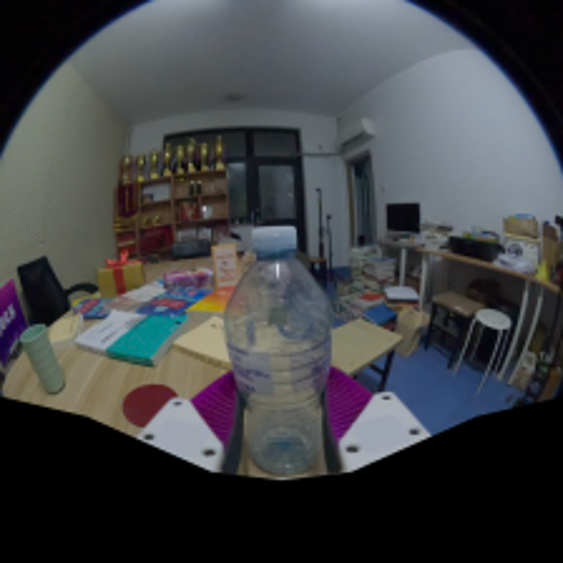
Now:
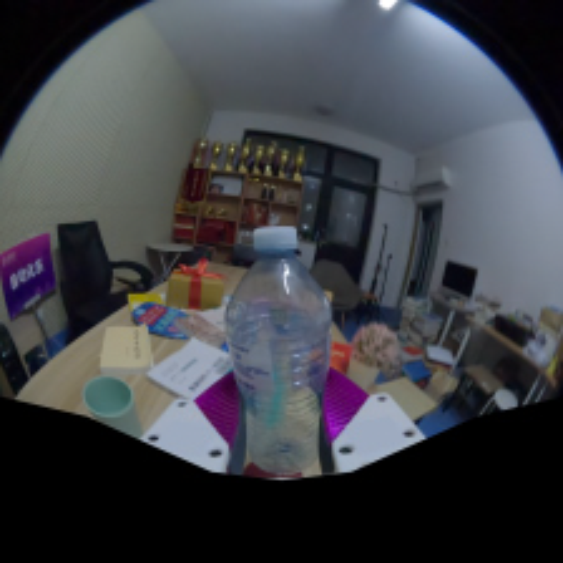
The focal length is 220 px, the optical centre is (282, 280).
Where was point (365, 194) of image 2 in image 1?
[292, 166]
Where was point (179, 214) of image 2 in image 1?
[119, 233]
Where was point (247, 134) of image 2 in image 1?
[166, 139]
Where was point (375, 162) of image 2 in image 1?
[295, 132]
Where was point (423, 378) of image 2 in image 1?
[389, 319]
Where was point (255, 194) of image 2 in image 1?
[183, 193]
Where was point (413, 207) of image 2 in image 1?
[342, 165]
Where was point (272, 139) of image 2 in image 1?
[190, 137]
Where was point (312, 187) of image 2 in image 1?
[238, 172]
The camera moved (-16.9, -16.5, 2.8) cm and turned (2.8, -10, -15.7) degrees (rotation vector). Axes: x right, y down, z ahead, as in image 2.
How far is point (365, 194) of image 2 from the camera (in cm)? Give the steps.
Match in image 1: (292, 166)
Lens distortion: too large to triangulate
Depth by eye: about 346.1 cm
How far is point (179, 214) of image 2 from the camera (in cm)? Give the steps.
Match in image 1: (119, 233)
Lens distortion: too large to triangulate
Depth by eye: about 308.5 cm
